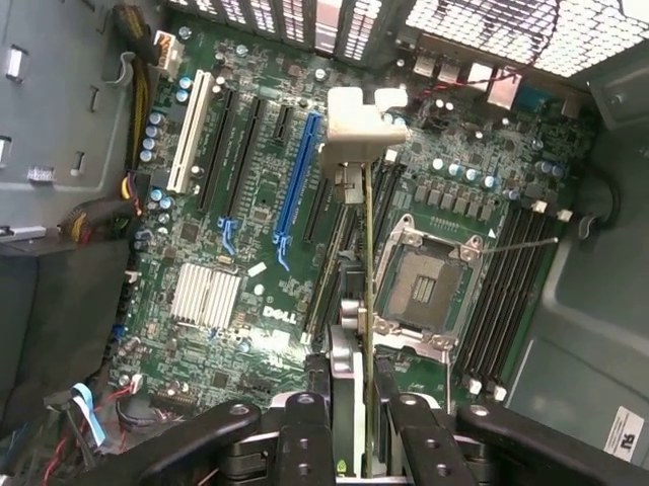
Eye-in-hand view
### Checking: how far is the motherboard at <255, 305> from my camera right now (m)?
0.304 meters.

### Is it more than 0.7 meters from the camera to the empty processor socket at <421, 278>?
No.

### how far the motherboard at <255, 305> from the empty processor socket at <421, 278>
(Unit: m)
0.128 meters.

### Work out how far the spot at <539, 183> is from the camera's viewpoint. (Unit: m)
0.301 meters.

